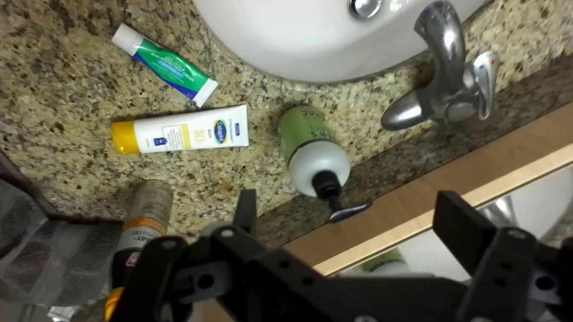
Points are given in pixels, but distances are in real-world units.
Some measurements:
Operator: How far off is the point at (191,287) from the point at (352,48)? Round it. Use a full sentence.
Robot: The point at (352,48) and the point at (191,287) are 37 centimeters apart.
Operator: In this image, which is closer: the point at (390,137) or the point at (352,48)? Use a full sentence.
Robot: Between the point at (390,137) and the point at (352,48), the one closer to the camera is the point at (352,48).
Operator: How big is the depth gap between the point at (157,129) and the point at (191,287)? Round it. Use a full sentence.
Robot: The front-to-back separation from the point at (191,287) back to the point at (157,129) is 28 centimeters.
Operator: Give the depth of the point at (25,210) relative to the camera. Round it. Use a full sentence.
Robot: Seen from the camera, the point at (25,210) lies at a depth of 39 centimeters.
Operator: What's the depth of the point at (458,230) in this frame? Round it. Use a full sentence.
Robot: The camera is separated from the point at (458,230) by 14 centimeters.
